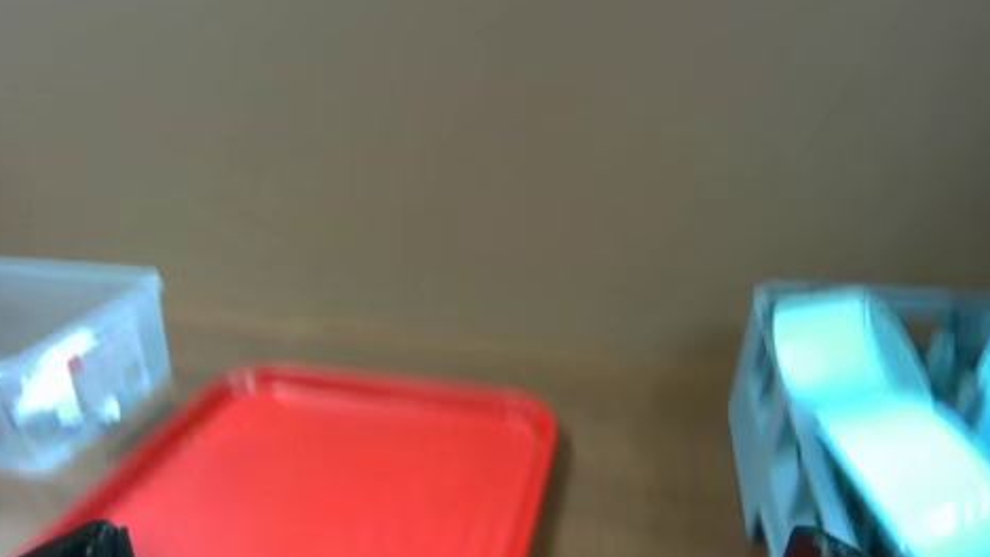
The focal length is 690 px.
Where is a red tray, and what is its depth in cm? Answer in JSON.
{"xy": [330, 520], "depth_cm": 45.2}
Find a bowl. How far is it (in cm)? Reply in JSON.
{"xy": [881, 454], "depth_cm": 29.5}
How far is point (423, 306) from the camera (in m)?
0.694
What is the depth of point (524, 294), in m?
0.656
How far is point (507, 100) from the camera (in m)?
0.586
